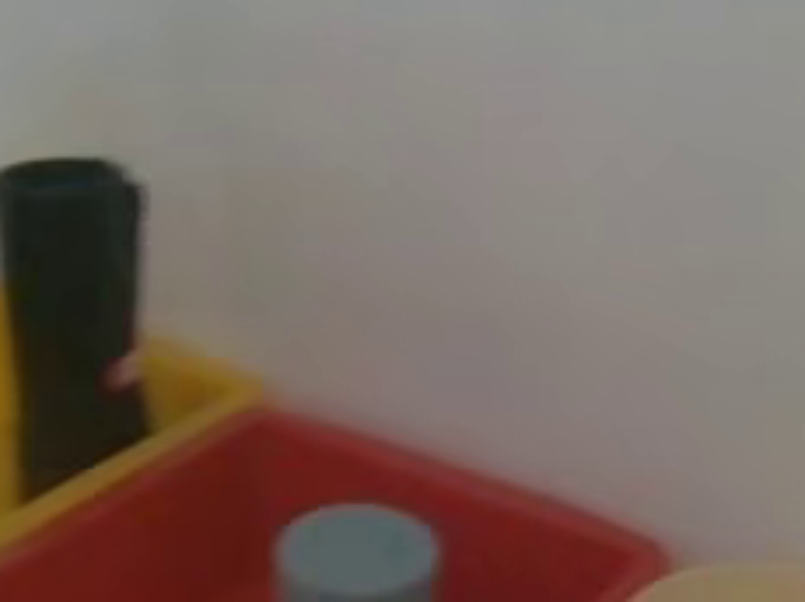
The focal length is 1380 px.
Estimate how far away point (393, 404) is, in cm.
53.0
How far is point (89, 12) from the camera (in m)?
0.536
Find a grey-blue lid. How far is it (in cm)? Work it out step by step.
Position in the image: (358, 568)
Edges: (278, 575), (435, 575)
Size in pixels = 435 - 278 = 157 px
Actual size ≈ 4.7 cm
Distance = focal length × actual size / size in pixels = 1380 × 4.7 / 157 = 41.3 cm
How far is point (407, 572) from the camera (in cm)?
41.6
